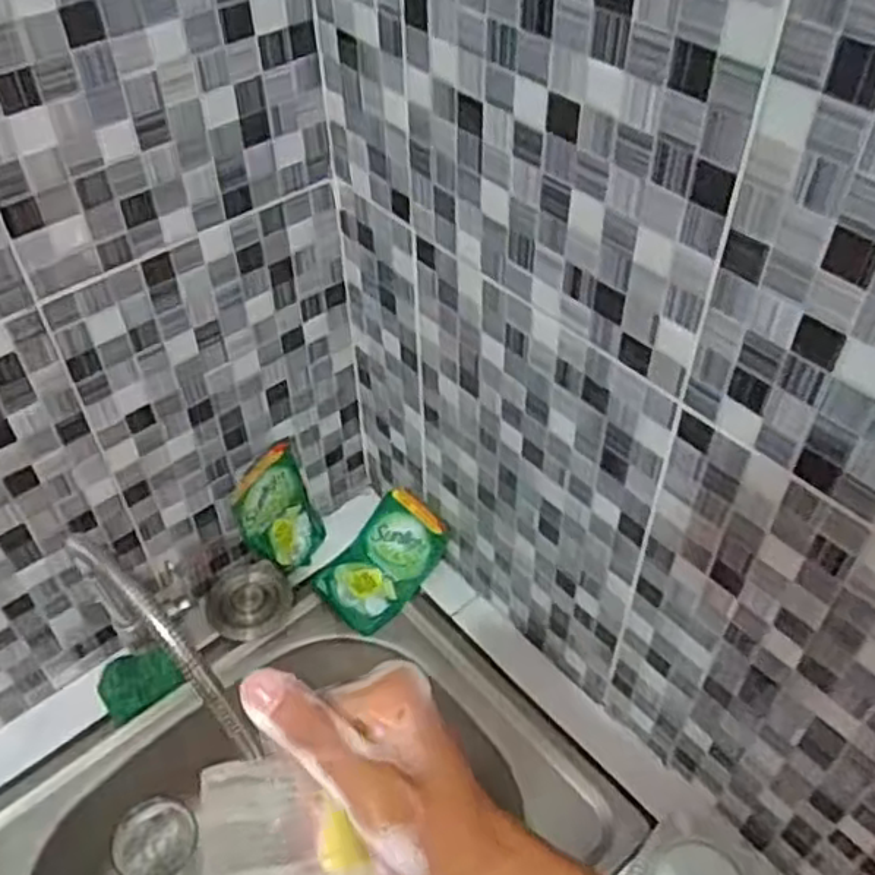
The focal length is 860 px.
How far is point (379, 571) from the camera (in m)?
0.869
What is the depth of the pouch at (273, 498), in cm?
86.2
